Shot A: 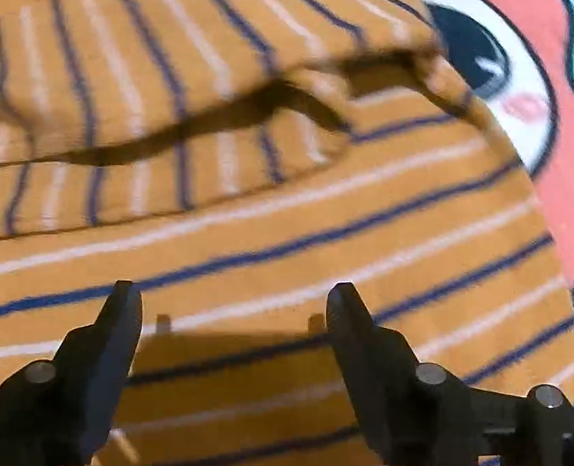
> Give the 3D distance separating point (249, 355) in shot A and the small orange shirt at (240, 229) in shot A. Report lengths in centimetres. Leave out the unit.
6.1
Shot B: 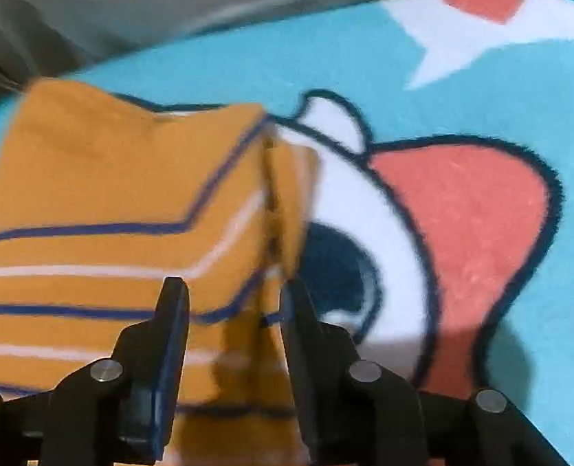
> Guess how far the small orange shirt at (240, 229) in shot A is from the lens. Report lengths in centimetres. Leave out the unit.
20.5
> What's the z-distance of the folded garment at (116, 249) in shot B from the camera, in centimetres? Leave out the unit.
19.4
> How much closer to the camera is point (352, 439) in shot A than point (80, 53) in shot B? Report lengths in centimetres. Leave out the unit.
20.5
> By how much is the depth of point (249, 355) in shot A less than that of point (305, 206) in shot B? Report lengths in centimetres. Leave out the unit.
5.4
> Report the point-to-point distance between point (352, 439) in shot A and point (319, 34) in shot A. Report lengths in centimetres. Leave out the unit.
18.4
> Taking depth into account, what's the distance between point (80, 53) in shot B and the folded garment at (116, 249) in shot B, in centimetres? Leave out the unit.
29.3
